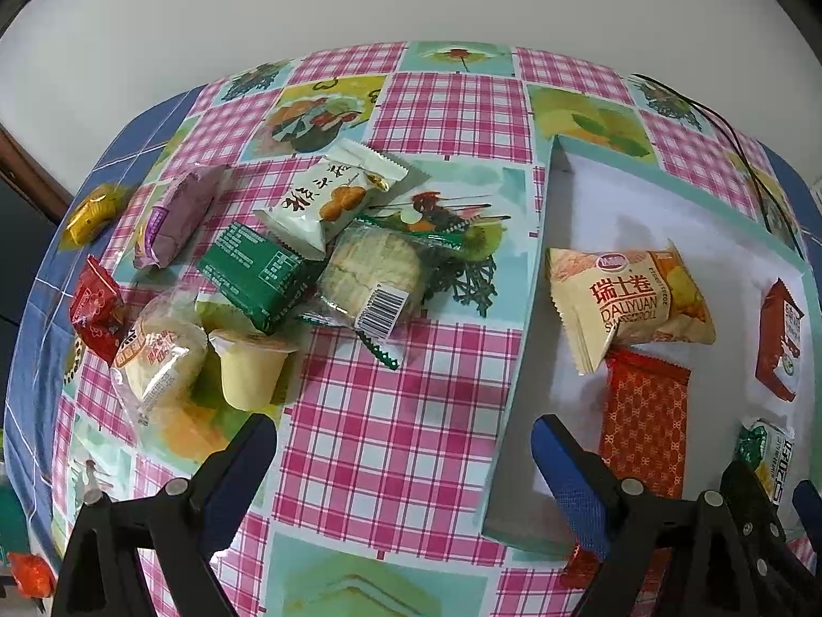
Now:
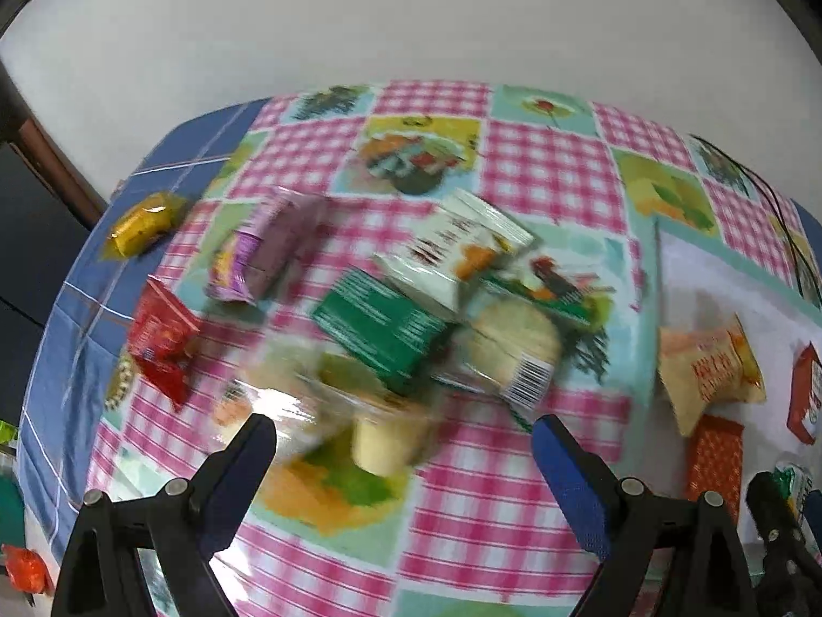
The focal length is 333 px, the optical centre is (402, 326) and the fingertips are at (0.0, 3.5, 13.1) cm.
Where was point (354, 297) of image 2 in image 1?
[229, 247]
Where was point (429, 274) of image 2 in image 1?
[301, 219]
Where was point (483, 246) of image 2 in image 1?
[353, 186]
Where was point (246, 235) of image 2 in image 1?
[157, 208]
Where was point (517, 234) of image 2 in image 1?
[394, 171]
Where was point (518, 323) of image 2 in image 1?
[376, 254]
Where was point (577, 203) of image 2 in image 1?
[475, 137]
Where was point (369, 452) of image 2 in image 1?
[229, 385]
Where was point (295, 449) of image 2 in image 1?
[168, 385]
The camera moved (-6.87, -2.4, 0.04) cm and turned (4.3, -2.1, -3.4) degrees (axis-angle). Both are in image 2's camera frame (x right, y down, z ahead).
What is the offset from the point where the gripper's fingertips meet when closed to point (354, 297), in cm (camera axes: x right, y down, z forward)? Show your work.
Match in image 1: (229, 247)
Lens distortion: too large to triangulate
Depth by eye ~ 18.7 cm
Right of the camera = (x - centre x) * depth / focal length = (354 - 402) * 18.7 / 333 = -2.7 cm
Down from the camera = (y - centre y) * depth / focal length = (297 - 326) * 18.7 / 333 = -1.6 cm
Offset = (right, down, depth) - fingertips = (-2.7, -1.6, 18.7) - (0.0, 3.5, 13.1) = (-2.7, -5.1, 5.6) cm
Is that point where the fingertips would close? no
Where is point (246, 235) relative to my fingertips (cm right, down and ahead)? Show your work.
Match in image 1: (157, 208)
Lens distortion: too large to triangulate
Depth by eye ~ 20.4 cm
Right of the camera ~ -10.7 cm
Down from the camera ~ -6.2 cm
Offset = (right, down, depth) - fingertips = (-10.7, -6.2, 20.4) - (0.0, 3.5, 13.1) = (-10.7, -9.7, 7.3) cm
Is that point where the fingertips would close? no
